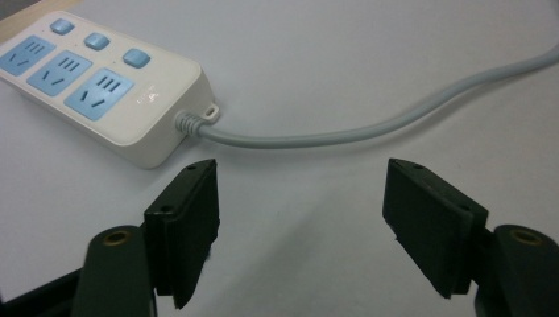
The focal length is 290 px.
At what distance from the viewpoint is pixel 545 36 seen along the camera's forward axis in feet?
0.673

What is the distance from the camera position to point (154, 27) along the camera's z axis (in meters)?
0.253

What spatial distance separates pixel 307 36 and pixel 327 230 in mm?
154

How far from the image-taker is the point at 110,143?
0.531 ft

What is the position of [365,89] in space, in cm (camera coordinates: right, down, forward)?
(5.8, -4.7, 19.4)

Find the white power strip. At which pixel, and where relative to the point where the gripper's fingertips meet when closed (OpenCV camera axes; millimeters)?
(106,85), offset (-118, -53, 64)

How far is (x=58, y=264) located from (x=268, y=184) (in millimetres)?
123

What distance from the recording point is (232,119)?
0.192 meters

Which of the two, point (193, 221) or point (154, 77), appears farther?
point (154, 77)

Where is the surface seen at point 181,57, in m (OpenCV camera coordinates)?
(-0.063, -0.065, 0.184)

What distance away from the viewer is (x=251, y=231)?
154 mm

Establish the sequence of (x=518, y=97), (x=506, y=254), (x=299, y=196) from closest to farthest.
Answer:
(x=506, y=254), (x=299, y=196), (x=518, y=97)

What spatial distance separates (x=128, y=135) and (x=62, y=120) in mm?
95

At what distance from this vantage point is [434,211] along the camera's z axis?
75mm

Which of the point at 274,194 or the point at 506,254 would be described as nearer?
the point at 506,254

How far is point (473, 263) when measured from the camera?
2.73 inches

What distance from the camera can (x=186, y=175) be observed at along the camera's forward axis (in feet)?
0.290

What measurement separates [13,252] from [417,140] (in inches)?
9.56
